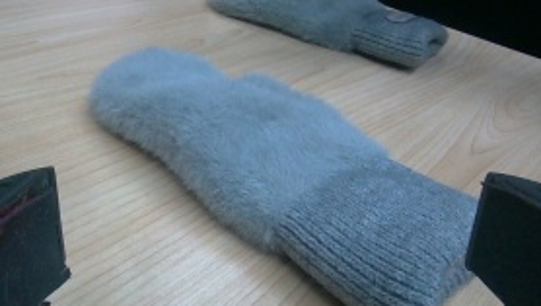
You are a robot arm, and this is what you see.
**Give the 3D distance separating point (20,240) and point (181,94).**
6.1 inches.

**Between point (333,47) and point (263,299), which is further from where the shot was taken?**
Point (333,47).

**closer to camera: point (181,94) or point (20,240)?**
Point (20,240).

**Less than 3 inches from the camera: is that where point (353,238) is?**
No.

